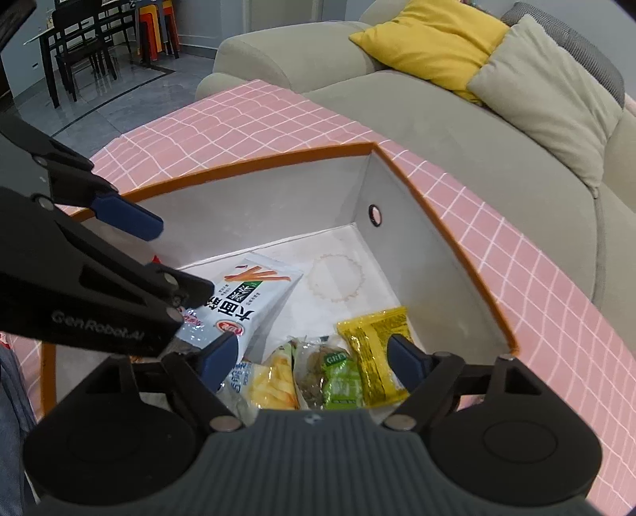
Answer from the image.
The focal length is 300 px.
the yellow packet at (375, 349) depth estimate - 0.244 m
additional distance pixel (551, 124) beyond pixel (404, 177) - 0.257 m
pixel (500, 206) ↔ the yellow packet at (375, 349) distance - 0.330 m
